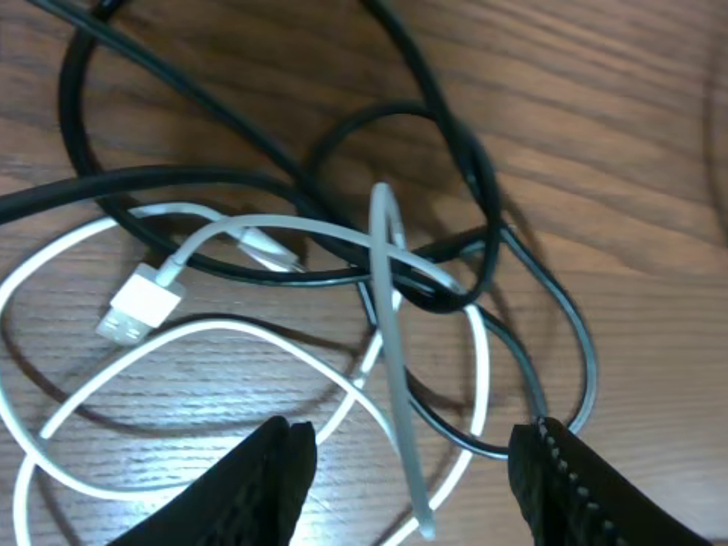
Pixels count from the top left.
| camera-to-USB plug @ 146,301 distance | 13.4 cm. |
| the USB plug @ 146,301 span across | 1.4 cm. |
